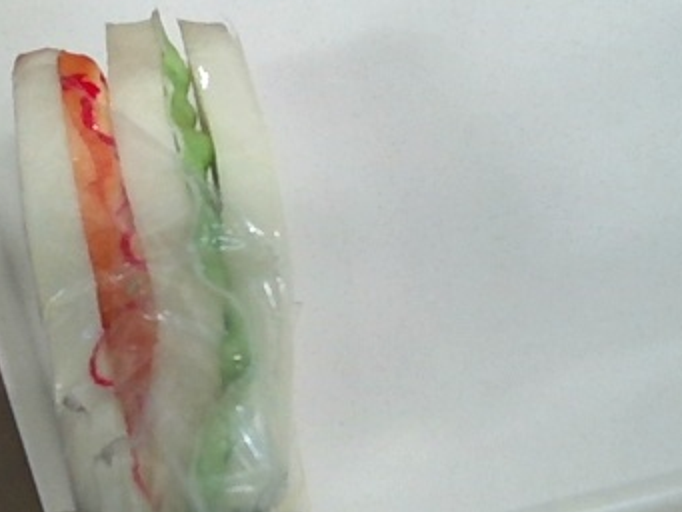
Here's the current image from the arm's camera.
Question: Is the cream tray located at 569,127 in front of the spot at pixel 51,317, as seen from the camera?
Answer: No.

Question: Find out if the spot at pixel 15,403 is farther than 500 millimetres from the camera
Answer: No.

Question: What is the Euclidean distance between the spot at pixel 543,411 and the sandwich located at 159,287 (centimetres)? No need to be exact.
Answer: 23 centimetres.

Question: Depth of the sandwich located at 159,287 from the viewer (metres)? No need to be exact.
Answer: 0.13 metres.

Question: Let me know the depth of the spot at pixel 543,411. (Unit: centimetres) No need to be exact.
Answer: 32 centimetres.

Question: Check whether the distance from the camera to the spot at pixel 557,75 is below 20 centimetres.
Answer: No.

